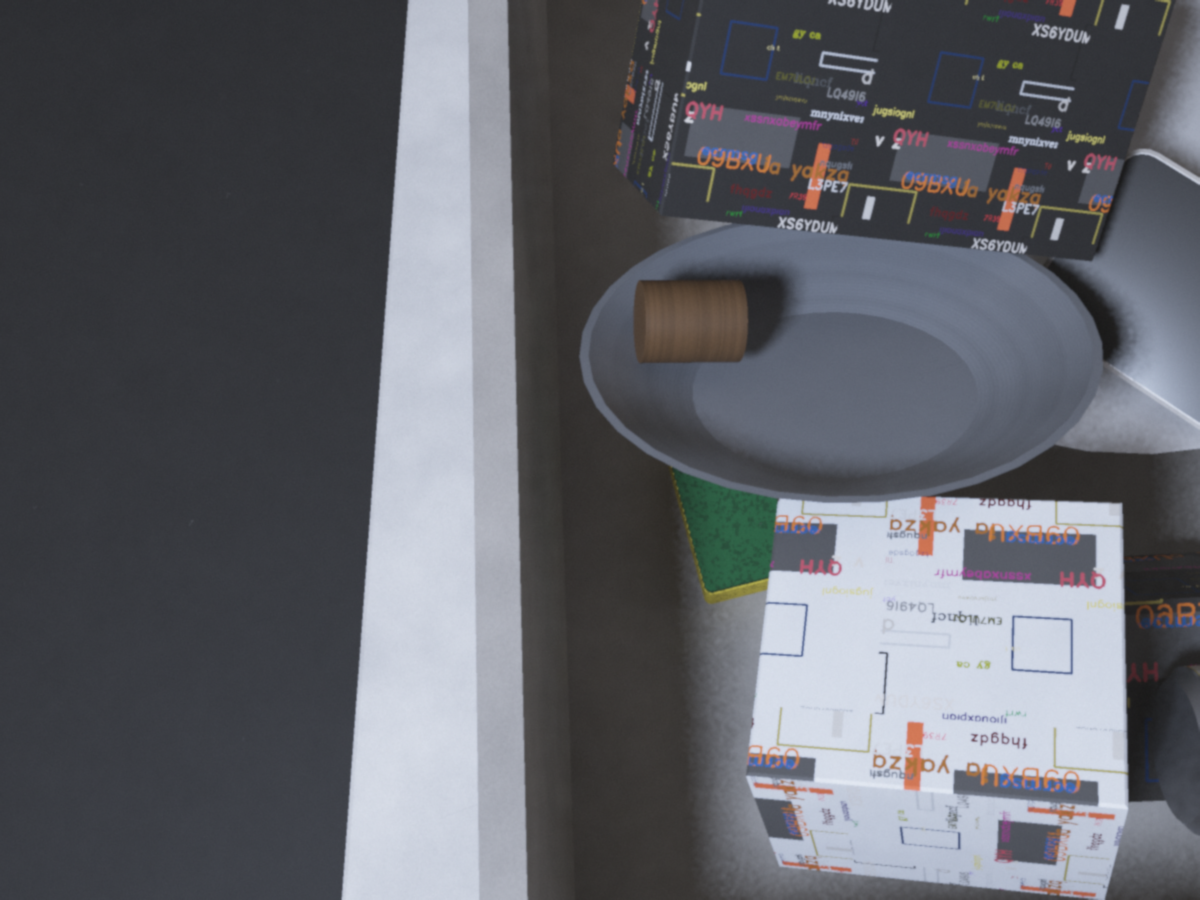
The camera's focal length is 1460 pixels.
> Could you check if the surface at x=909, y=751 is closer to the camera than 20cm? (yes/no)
no
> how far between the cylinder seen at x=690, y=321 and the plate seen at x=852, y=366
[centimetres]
It's about 6.4cm.
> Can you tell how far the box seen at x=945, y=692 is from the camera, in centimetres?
Looks like 39.5cm.
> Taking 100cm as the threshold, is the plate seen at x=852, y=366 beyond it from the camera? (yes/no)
no
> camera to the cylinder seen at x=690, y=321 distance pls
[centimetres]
47.7cm or so.
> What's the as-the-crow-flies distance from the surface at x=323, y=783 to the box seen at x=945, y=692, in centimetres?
Best guess: 104.5cm.
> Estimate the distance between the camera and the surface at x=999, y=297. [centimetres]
It's roughly 50.7cm from the lens.
